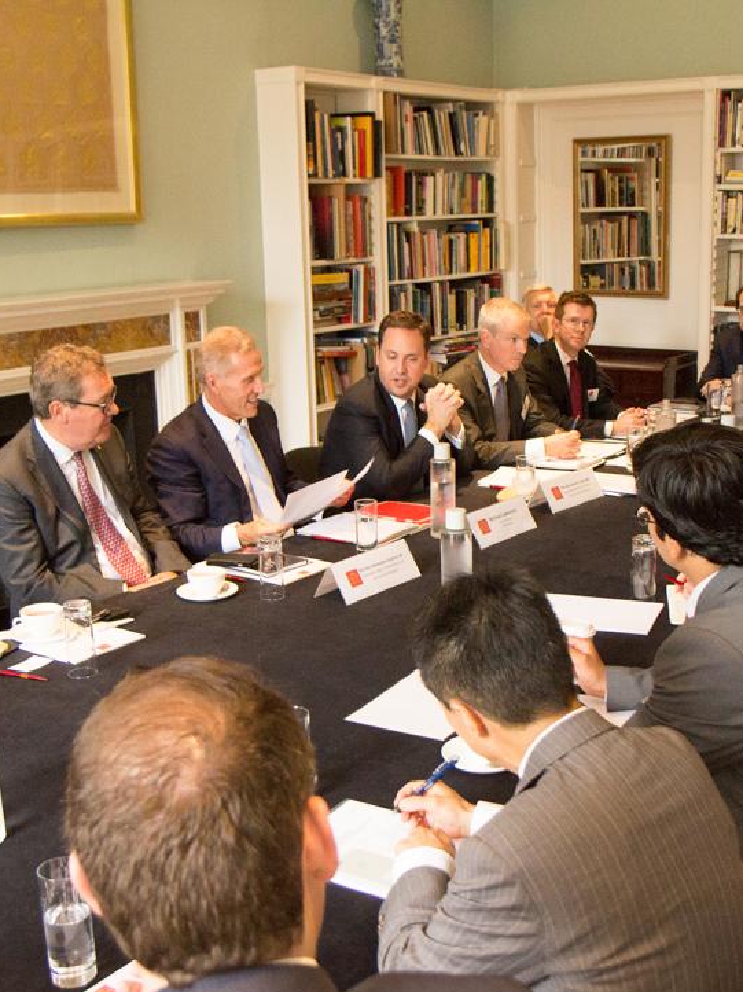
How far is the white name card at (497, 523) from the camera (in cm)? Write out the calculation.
Endpoints: (471, 532), (530, 509)
True size ≈ 19.3 cm
Apparent size = √((530 − 471)² + (532 − 509)²) = 63 px
Focal length ≈ 1270 px
Depth = focal length × true size ÷ apparent size = 1270 × 19.3 ÷ 63 = 389.1 cm
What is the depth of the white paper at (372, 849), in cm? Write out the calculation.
Endpoints: (369, 803), (369, 896)
True size ≈ 14.5 cm
Apparent size = 896 − 803 = 93 px
Depth = focal length × true size ÷ apparent size = 1270 × 14.5 ÷ 93 = 198.0 cm
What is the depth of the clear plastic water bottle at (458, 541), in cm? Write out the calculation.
Endpoints: (455, 507), (457, 578)
True size ≈ 18.6 cm
Apparent size = √((457 − 455)² + (578 − 507)²) = 71 px
Depth = focal length × true size ÷ apparent size = 1270 × 18.6 ÷ 71 = 332.7 cm
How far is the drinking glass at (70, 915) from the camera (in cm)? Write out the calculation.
Endpoints: (58, 856), (76, 989)
True size ≈ 17.4 cm
Apparent size = √((76 − 58)² + (989 − 856)²) = 134 px
Depth = focal length × true size ÷ apparent size = 1270 × 17.4 ÷ 134 = 164.9 cm
